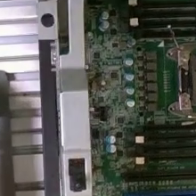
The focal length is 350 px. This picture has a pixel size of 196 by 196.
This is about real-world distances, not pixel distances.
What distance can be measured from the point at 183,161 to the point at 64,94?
0.205m

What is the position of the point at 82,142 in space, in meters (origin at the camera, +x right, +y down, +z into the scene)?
(-0.009, 0.026, 0.206)

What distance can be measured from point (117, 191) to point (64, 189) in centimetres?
16.5

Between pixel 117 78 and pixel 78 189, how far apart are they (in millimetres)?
180

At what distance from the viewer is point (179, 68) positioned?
0.369m

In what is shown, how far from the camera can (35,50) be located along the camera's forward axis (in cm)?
37.7

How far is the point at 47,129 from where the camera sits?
14.09 inches

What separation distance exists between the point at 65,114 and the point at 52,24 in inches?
2.42

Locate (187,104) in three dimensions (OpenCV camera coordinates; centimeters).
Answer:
(8.9, 0.7, 36.7)

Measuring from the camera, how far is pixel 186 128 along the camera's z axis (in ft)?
1.212

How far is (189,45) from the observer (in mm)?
375

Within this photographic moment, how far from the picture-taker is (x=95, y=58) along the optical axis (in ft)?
1.194

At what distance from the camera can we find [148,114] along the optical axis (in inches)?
14.46

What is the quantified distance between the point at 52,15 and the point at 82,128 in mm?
76

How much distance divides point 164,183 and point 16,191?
0.155 meters

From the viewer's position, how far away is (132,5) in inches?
14.08

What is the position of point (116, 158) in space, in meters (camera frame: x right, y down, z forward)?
(0.018, 0.062, 0.361)

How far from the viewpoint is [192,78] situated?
1.226 feet
